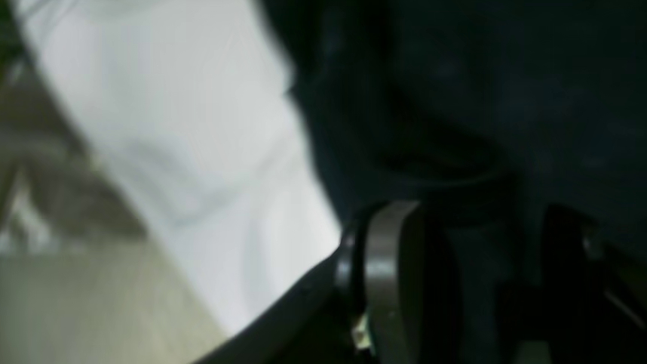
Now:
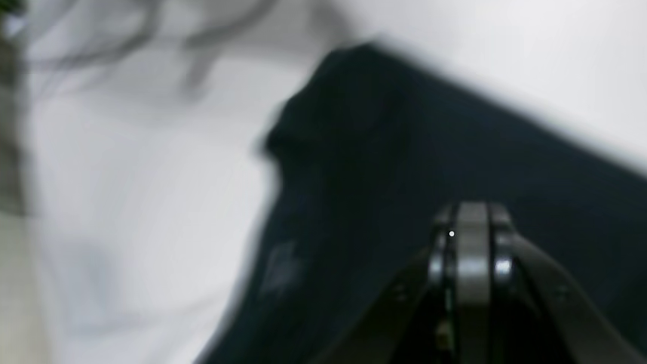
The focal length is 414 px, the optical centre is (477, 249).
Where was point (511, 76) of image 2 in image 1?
out of view
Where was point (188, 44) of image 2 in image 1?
out of view
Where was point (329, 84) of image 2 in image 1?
out of view
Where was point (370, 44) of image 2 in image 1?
out of view
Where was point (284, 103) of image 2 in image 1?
out of view
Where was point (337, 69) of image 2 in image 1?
out of view
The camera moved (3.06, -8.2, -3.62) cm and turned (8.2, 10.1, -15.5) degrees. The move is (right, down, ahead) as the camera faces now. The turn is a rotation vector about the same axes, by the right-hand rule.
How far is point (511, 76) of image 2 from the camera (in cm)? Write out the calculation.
Same point in image 1: out of view, so can't triangulate
Depth by eye ≈ 27.0 cm
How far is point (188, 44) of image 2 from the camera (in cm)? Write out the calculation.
Same point in image 1: out of view, so can't triangulate
Depth by eye ≈ 27.4 cm
